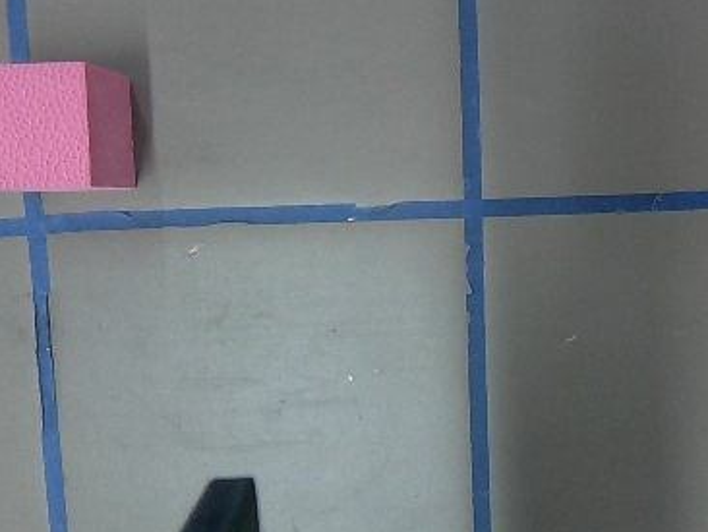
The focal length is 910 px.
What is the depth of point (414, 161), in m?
0.49
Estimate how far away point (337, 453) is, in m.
0.50
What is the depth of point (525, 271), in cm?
49.1
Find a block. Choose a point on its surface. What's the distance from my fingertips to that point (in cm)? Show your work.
Where the fingertips would meet: at (529, 493), depth: about 15.9 cm
Block: at (47, 126), depth: about 42.7 cm
Ahead = object depth - fingertip depth = 42.7 - 15.9 = 26.8 cm
Right of the fingertips: about -20.8 cm
Down from the fingertips: about -10.8 cm
Straight-line distance = sqrt(ahead^2 + right^2 + down^2) = sqrt(26.8^2 + (-20.8)^2 + (-10.8)^2) = 35.6 cm
